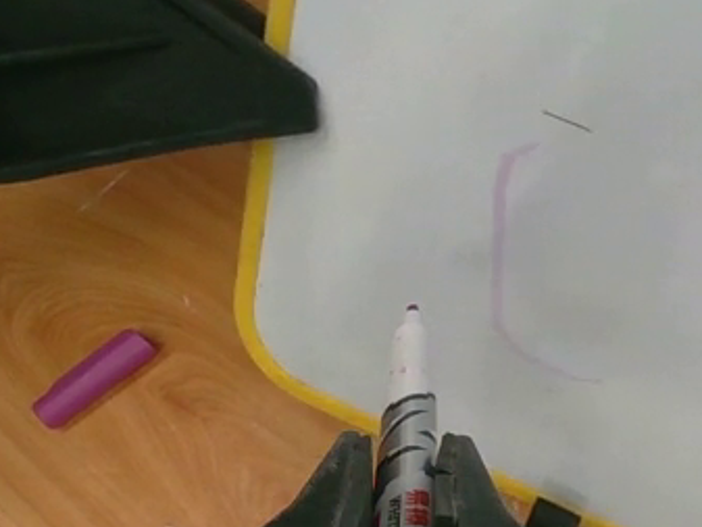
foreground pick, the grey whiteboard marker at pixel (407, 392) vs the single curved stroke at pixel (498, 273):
the grey whiteboard marker
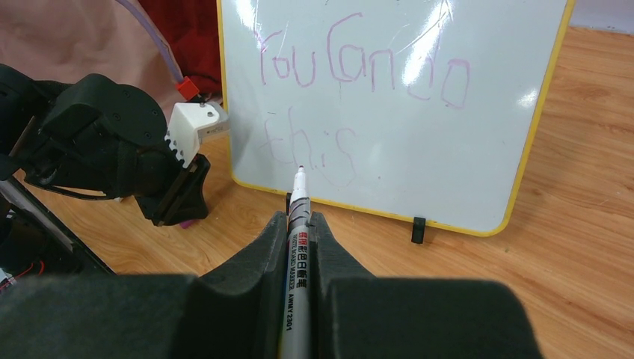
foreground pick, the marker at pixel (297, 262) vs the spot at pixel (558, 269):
the marker at pixel (297, 262)
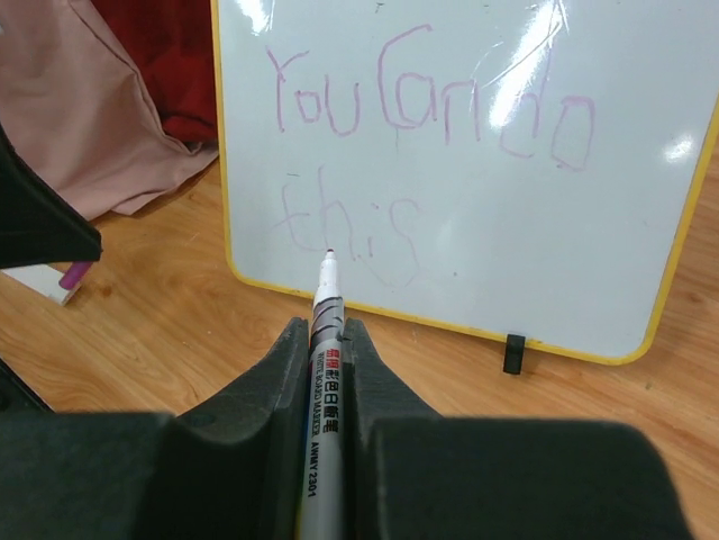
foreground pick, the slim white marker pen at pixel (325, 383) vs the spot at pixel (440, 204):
the slim white marker pen at pixel (325, 383)
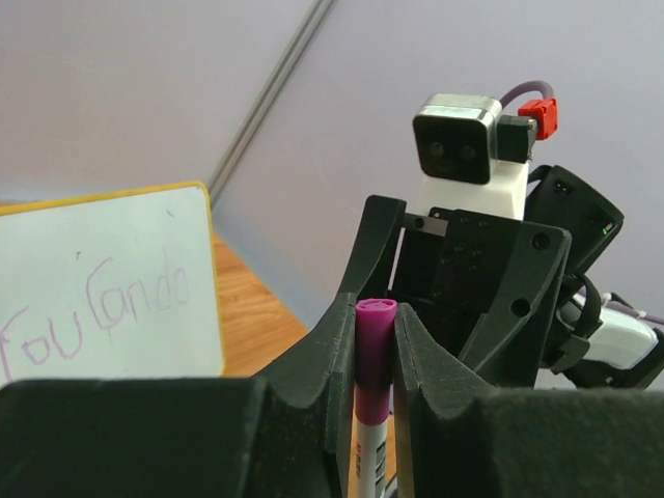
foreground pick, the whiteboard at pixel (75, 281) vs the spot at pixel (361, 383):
the spot at pixel (361, 383)
